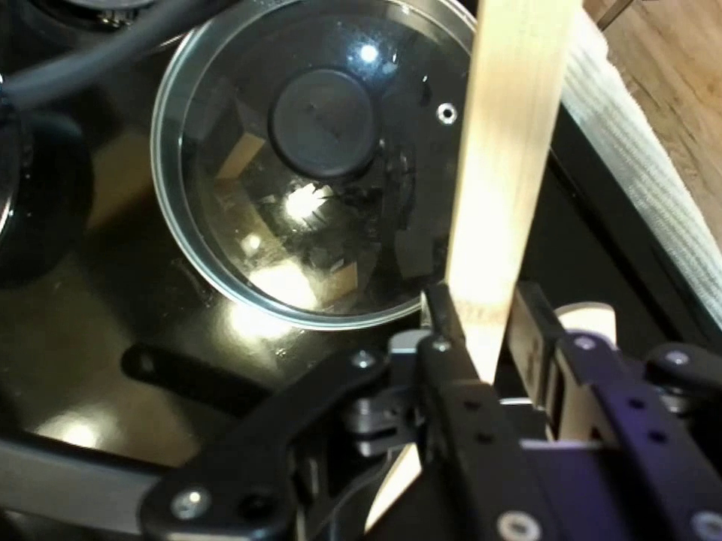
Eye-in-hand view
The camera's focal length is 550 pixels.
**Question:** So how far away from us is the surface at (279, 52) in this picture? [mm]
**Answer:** 311 mm

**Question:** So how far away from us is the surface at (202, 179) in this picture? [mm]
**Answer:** 321 mm

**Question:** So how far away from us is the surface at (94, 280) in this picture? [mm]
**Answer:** 354 mm

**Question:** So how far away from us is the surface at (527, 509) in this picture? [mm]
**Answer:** 71 mm

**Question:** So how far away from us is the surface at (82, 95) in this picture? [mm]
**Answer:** 353 mm

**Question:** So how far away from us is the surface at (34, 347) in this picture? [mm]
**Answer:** 357 mm

